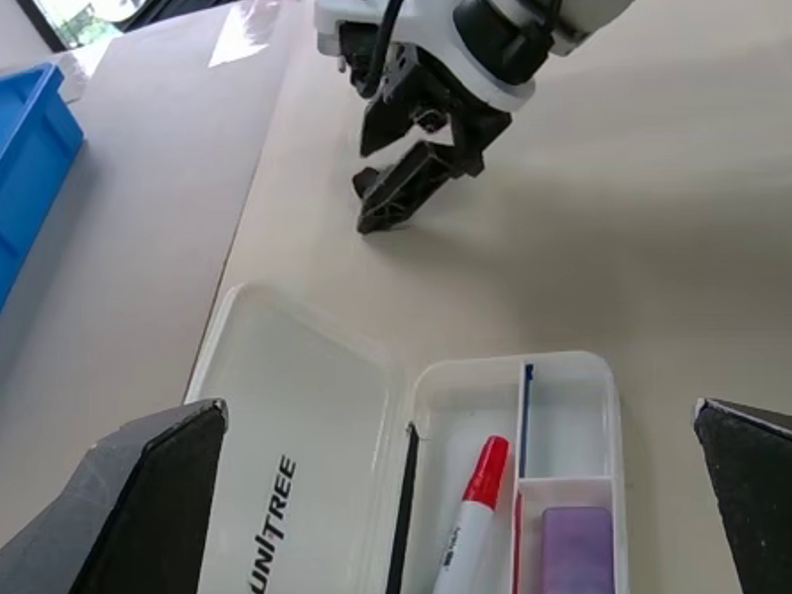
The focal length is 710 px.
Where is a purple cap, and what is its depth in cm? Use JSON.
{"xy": [577, 564], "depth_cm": 24.4}
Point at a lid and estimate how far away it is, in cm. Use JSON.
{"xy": [311, 466], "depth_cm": 27.4}
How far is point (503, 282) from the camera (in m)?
0.358
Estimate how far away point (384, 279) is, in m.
0.389
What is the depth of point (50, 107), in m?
0.572
